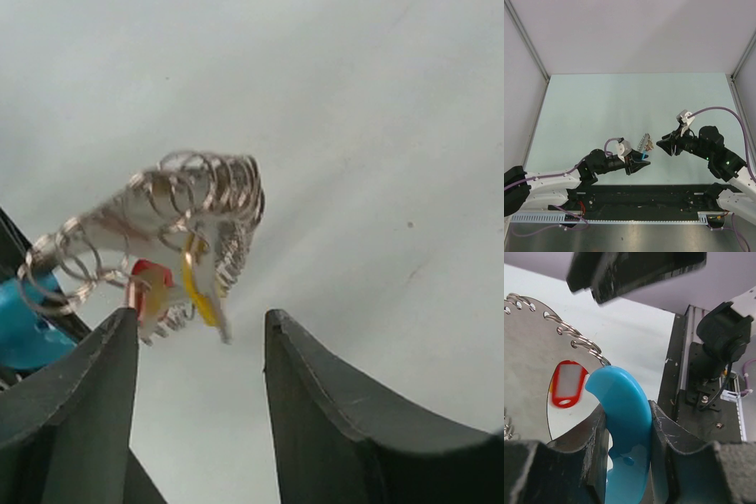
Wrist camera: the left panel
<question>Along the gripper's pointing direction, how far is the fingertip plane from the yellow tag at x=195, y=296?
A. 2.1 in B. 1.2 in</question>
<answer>B</answer>
